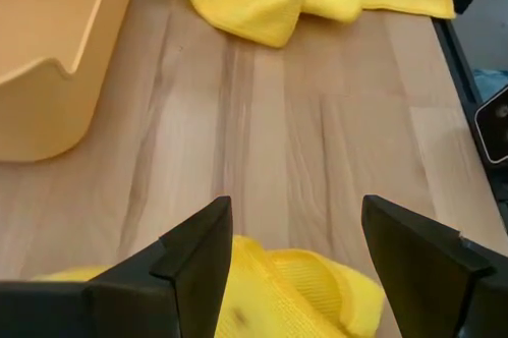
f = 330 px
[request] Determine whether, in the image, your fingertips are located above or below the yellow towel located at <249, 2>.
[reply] Below.
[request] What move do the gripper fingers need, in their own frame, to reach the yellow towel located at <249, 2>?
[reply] 2.3 cm left, 8.2 cm up and 19.0 cm forward.
